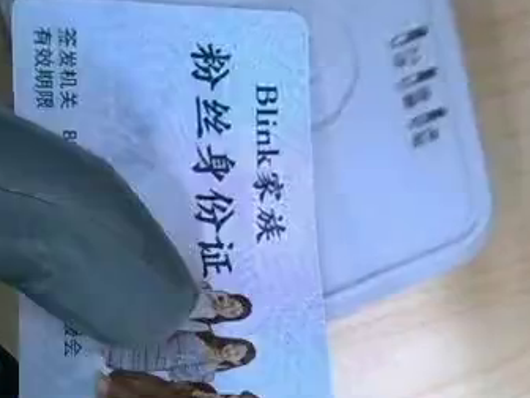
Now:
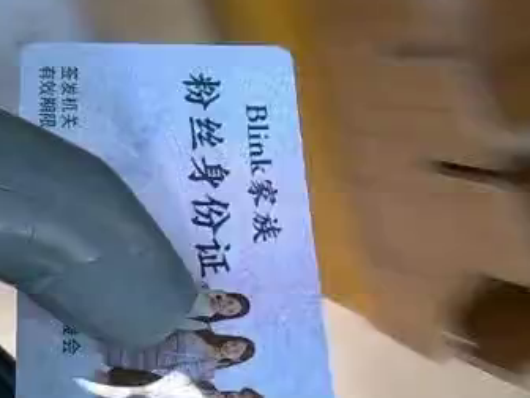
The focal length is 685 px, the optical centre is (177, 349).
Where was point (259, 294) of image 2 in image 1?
moved
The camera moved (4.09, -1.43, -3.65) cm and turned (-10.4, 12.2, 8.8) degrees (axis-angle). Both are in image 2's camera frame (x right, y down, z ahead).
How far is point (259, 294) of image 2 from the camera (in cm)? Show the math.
Same point in image 1: it moved, so can't triangulate
Depth ≈ 12.4 cm
